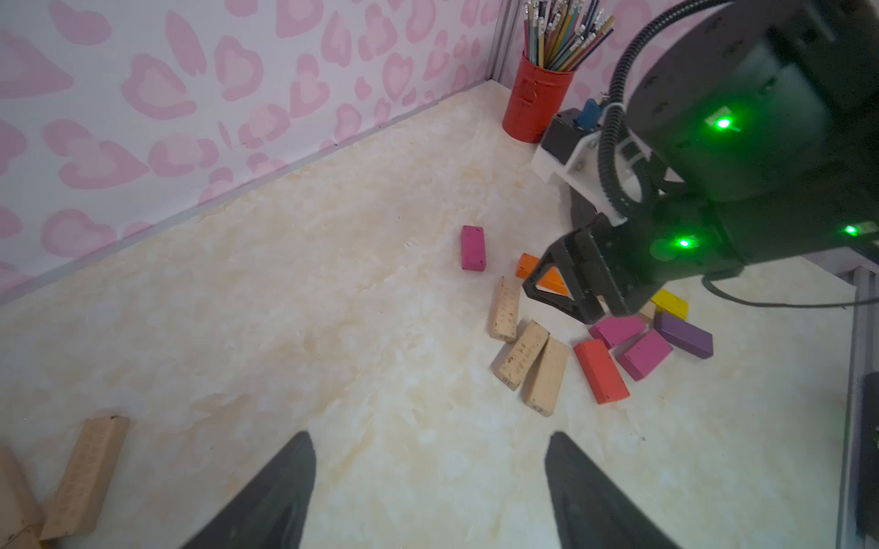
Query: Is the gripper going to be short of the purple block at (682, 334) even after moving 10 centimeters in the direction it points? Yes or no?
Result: Yes
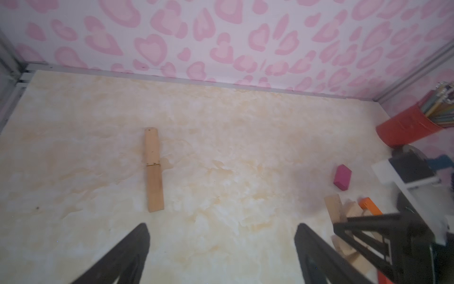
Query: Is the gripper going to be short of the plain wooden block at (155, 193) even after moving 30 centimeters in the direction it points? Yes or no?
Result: No
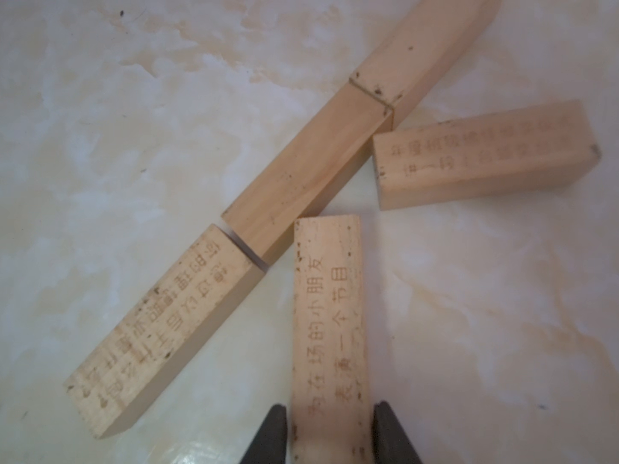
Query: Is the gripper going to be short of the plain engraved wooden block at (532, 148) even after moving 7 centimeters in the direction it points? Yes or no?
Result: No
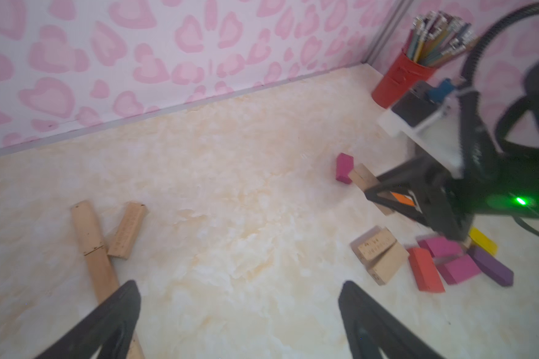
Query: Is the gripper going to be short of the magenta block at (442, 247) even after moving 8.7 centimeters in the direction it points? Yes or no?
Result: Yes
